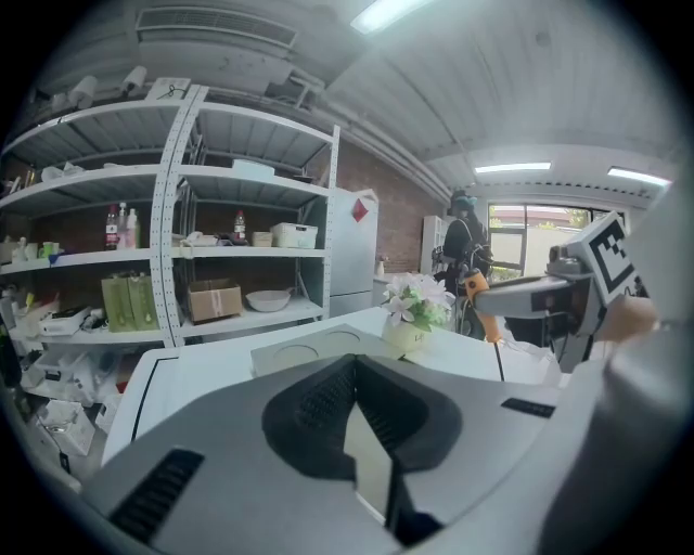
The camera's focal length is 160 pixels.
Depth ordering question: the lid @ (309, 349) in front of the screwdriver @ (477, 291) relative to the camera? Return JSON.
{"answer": false}
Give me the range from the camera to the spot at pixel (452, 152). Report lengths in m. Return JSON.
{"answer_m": 1.913}
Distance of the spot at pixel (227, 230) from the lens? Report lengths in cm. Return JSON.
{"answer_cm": 117.0}
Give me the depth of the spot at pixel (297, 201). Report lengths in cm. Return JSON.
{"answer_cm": 123.9}
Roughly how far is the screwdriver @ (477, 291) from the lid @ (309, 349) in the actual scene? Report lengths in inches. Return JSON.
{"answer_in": 11.4}
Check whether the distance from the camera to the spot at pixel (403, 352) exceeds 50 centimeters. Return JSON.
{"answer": false}
